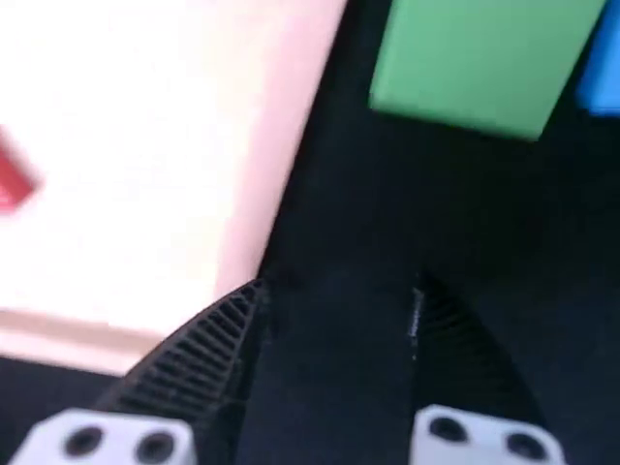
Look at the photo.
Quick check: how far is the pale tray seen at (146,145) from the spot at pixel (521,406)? Around 10.3 centimetres, point to point.
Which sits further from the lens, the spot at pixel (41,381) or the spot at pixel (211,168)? Farther: the spot at pixel (41,381)
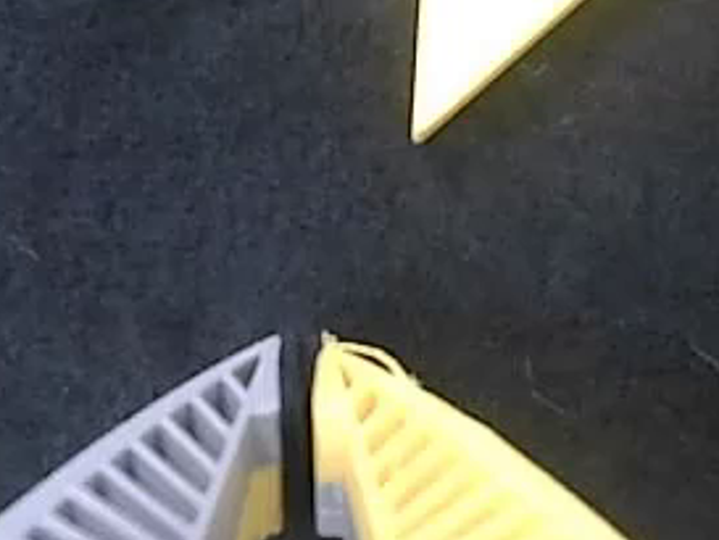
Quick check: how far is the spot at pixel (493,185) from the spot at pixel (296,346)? Around 2.8 centimetres, point to point.
